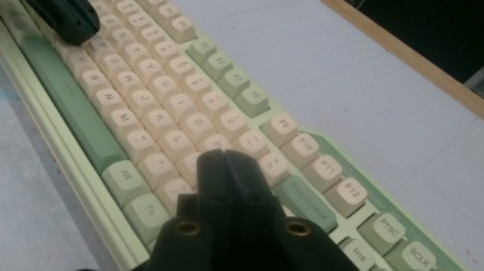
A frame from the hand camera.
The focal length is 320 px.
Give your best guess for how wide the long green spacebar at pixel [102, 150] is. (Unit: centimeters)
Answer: 1.7 cm
